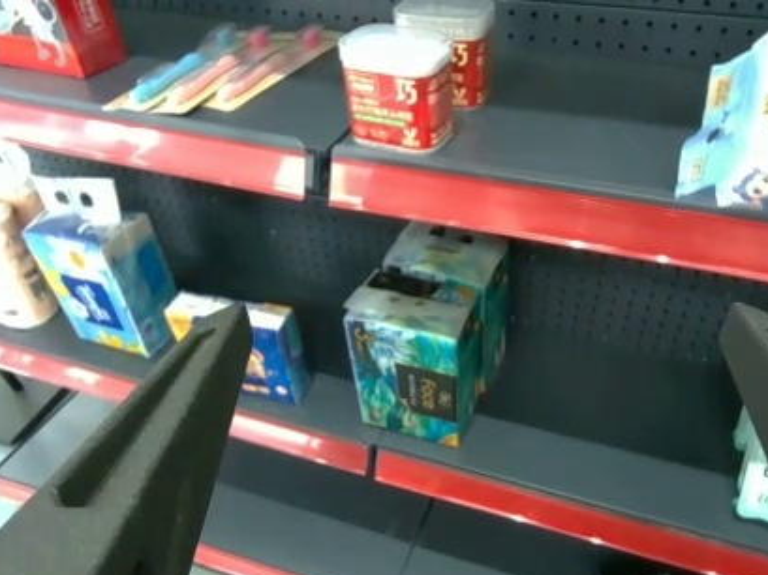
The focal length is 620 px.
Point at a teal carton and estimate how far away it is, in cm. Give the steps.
Position in the image: (421, 357)
Endpoints: (349, 350), (480, 366)
Apparent span = √((480 − 349)² + (366 − 350)²) = 132 px
True span ≈ 15.0 cm
Distance = focal length × true span / apparent span = 620 × 15.0 / 132 = 70.5 cm
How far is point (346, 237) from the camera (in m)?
0.897
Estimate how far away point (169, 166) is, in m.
0.544
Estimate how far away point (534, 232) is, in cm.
47.2
